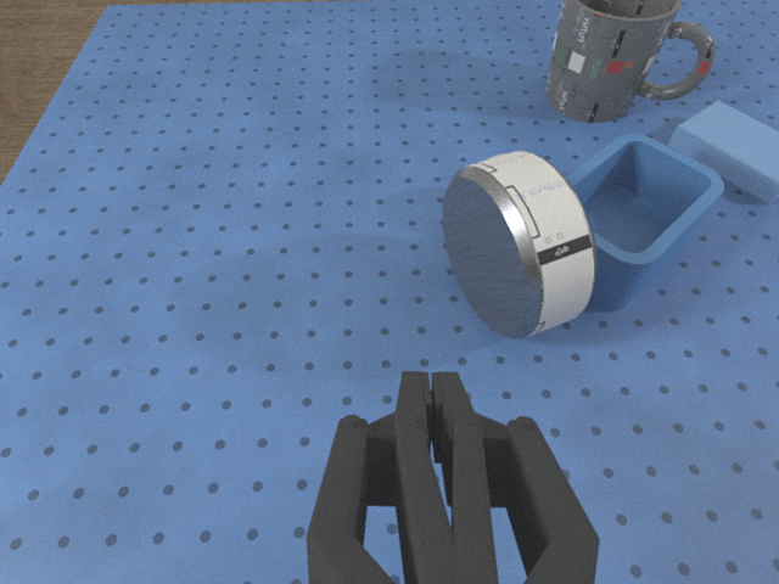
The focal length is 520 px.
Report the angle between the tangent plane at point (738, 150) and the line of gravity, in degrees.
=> 89 deg
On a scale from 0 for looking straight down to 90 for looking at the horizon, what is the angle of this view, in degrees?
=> 36 deg
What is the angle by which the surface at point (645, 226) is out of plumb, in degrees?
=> 90 deg
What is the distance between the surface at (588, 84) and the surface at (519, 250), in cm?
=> 21 cm
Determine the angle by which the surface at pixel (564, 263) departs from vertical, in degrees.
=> 38 deg
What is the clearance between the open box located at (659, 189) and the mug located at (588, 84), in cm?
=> 6 cm
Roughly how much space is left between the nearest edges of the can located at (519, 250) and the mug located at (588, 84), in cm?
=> 14 cm
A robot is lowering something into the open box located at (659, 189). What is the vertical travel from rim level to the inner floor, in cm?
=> 3 cm
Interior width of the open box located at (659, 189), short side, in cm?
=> 5 cm
